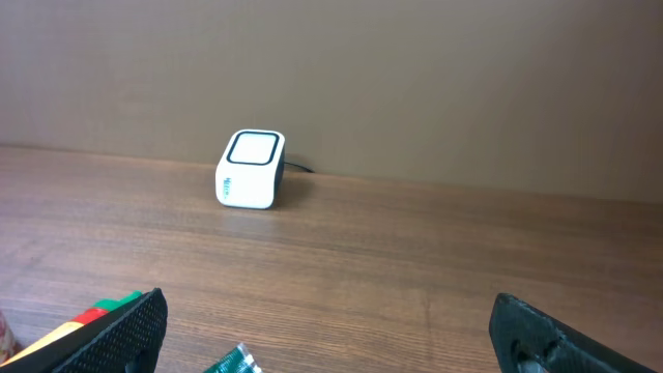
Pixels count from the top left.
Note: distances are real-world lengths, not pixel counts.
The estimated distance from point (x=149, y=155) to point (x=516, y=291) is 67cm.
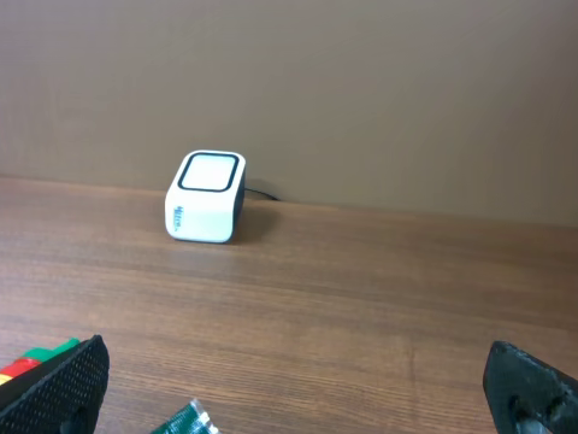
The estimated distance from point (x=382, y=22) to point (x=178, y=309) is 44cm.
